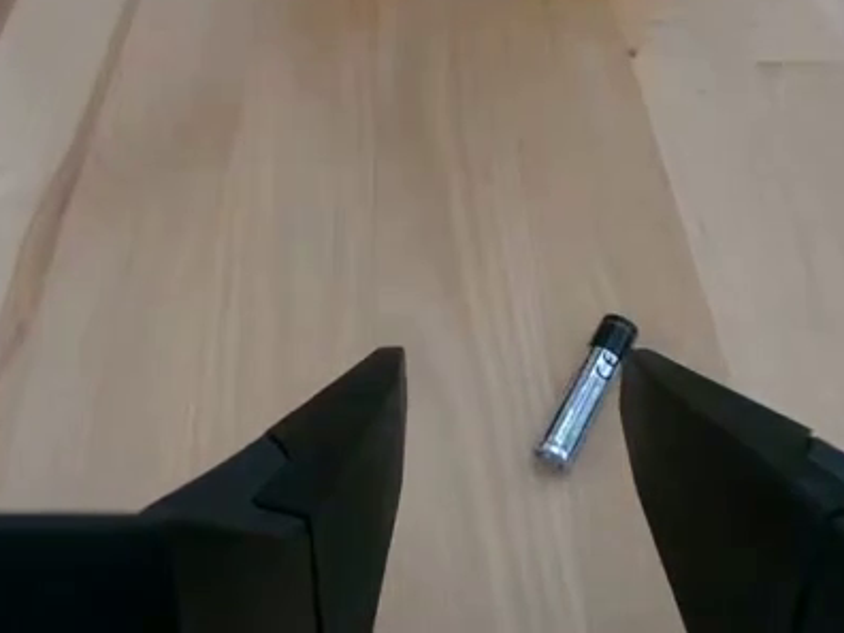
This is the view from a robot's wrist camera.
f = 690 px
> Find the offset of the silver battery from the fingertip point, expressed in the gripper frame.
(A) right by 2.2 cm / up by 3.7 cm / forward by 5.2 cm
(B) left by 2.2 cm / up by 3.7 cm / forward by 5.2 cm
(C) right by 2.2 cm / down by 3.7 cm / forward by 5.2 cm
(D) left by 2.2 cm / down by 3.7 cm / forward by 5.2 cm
(C)
